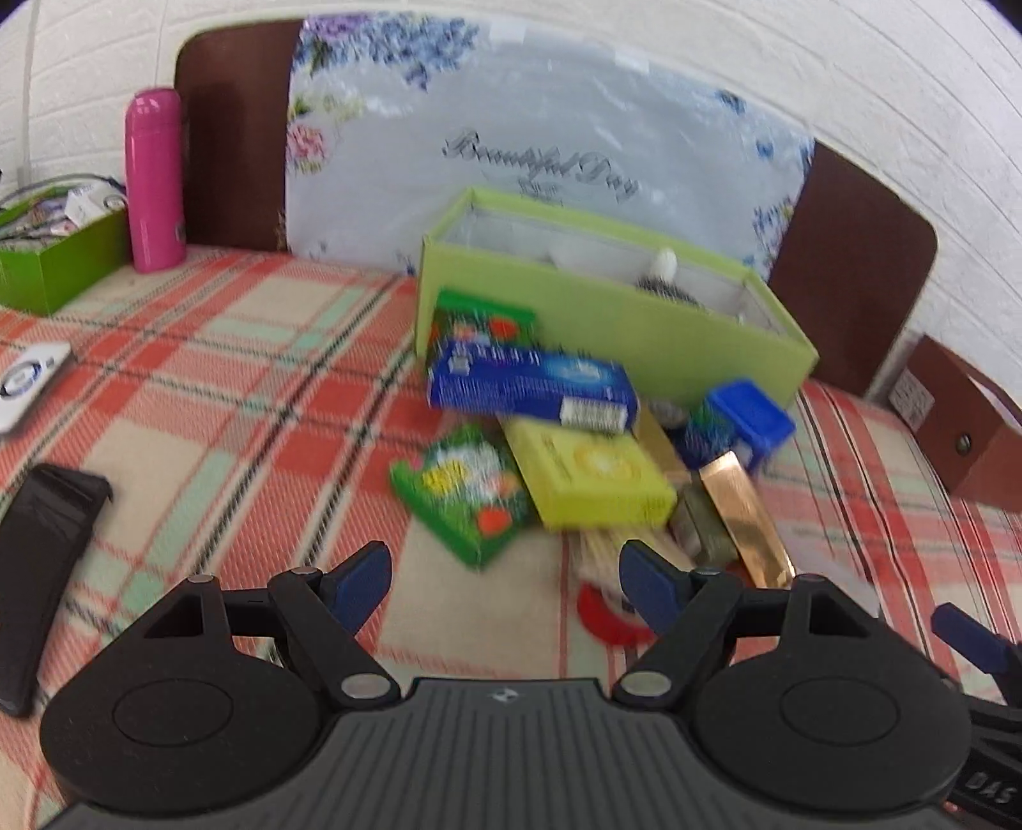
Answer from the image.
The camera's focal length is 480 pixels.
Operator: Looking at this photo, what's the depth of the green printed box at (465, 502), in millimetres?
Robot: 224 millimetres.
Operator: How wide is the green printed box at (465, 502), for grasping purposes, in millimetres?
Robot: 55 millimetres.
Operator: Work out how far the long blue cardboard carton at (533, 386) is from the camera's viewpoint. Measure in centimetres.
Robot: 24.3 centimetres.
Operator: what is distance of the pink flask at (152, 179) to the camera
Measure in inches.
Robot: 12.5 inches.
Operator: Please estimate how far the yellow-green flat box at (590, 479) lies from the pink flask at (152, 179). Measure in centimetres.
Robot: 48.0 centimetres.
